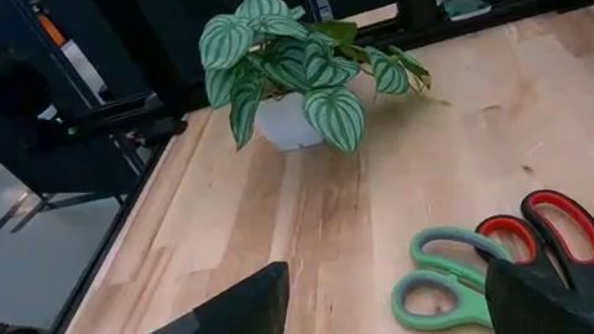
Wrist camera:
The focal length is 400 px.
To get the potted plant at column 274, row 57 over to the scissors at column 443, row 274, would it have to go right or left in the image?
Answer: right
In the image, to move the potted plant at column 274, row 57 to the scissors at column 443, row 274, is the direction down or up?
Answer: down
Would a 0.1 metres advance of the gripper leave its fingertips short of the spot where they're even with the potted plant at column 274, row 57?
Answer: yes
